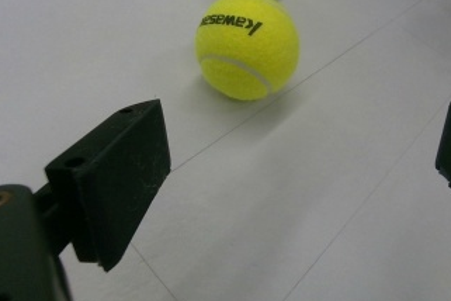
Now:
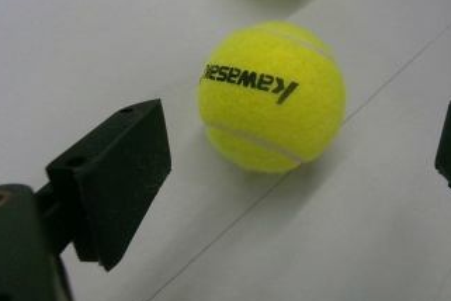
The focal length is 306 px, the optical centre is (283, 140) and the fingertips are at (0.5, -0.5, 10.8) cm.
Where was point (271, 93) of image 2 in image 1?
[244, 28]
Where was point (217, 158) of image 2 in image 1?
[208, 96]
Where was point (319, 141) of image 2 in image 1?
[278, 66]
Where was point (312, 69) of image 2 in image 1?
[272, 15]
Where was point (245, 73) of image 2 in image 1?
[227, 17]
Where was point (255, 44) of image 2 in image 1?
[234, 0]
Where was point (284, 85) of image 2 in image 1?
[253, 23]
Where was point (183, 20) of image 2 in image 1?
[182, 9]
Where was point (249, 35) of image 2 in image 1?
out of view
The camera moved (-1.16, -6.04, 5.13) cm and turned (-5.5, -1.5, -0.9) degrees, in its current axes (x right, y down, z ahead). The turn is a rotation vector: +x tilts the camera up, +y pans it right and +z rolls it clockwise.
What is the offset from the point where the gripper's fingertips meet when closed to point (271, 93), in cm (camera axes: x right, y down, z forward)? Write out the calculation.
Same point in image 1: (244, 28)
Lens distortion: small
Without the rotation = (244, 28) rotated by (5.5, 1.5, 0.9) degrees = (253, -7)
Parallax in y = -7 - 93 = -100 px
Pixels from centre = -7 - 140 = -147 px
Depth = (focal length · move down - pixels from centre · move ahead) / parallax = (306 · (-6.04) - (-147) · 5.13) / (-100) = (-1848.24 - (-754.11)) / (-100) = -1094.13 / (-100) = 10.9 cm
Right of the camera = (x - centre x) · depth / focal length = (271 - 283) · 10.9 / 306 = -0.4 cm
Down from the camera = (y - centre y) · depth / focal length = (93 - 140) · 10.9 / 306 = -1.7 cm
Offset = (right, down, depth) - fingertips = (-0.4, -1.7, 10.9) - (0.5, -0.5, 10.8) = (-0.9, -1.2, 0.1) cm
Between the fingers? maybe
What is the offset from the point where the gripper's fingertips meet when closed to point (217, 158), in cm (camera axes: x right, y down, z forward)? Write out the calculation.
Same point in image 1: (208, 96)
Lens distortion: small
Without the rotation = (208, 96) rotated by (5.5, 1.5, 0.9) degrees = (216, 65)
Parallax in y = 65 - 158 = -93 px
Pixels from centre = 65 - 140 = -75 px
Depth = (focal length · move down - pixels from centre · move ahead) / parallax = (306 · (-6.04) - (-75) · 5.13) / (-93) = (-1848.24 - (-384.75)) / (-93) = -1463.49 / (-93) = 15.7 cm
Right of the camera = (x - centre x) · depth / focal length = (217 - 283) · 15.7 / 306 = -3.4 cm
Down from the camera = (y - centre y) · depth / focal length = (158 - 140) · 15.7 / 306 = 0.9 cm
Offset = (right, down, depth) - fingertips = (-3.4, 0.9, 15.7) - (0.5, -0.5, 10.8) = (-3.9, 1.4, 4.9) cm
Between the fingers? no
